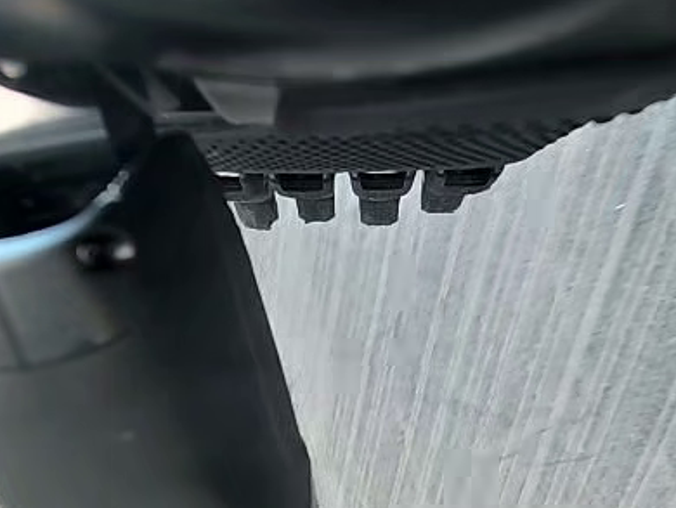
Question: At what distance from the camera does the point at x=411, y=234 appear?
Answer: About 79.1 cm from the camera.

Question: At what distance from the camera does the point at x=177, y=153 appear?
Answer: About 6.4 cm from the camera.

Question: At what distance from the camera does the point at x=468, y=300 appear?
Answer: About 73.1 cm from the camera.

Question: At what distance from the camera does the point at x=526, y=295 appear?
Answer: About 67.3 cm from the camera.

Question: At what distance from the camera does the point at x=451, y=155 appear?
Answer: About 9.5 cm from the camera.

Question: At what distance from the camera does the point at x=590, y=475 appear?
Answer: About 63.4 cm from the camera.

